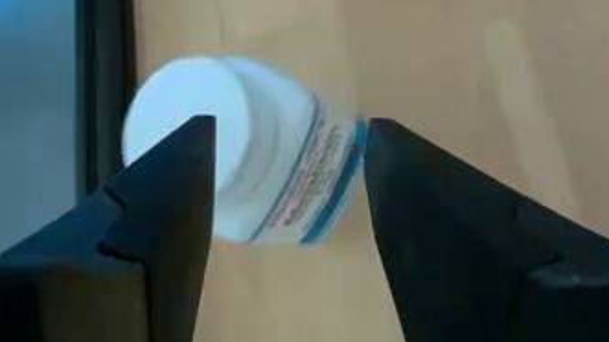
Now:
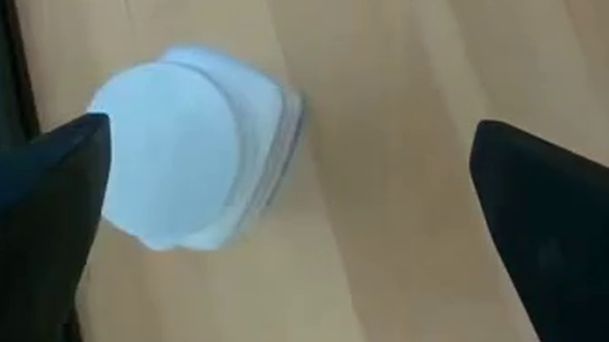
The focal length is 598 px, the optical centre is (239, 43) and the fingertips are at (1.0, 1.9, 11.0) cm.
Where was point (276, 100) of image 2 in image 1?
[308, 108]
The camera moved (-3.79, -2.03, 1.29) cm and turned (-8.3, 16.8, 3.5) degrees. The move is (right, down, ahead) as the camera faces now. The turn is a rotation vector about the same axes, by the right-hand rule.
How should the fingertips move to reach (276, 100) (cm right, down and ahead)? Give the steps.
Same point in image 1: (308, 108)
Lens distortion: small
Without the rotation = (308, 108) rotated by (8.3, -16.8, -3.5) degrees = (132, 22)
Parallax in x = 132 − 276 = -144 px
Pixels from centre = 132 − 239 = -107 px
Depth = (focal length × move right − pixels from centre × move ahead) / parallax = (598 × (-3.79) − (-107) × 1.29) / (-144) = (-2266.42 − (-138.03)) / (-144) = -2128.39 / (-144) = 14.8 cm
Right of the camera = (x − centre x) × depth / focal length = (276 − 239) × 14.8 / 598 = 0.9 cm
Down from the camera = (y − centre y) × depth / focal length = (100 − 43) × 14.8 / 598 = 1.4 cm
From the fingertips = (right, down, depth) − fingertips = (0.9, 1.4, 14.8) − (1.0, 1.9, 11.0) = (-0.1, -0.5, 3.8) cm
Between the fingers? no
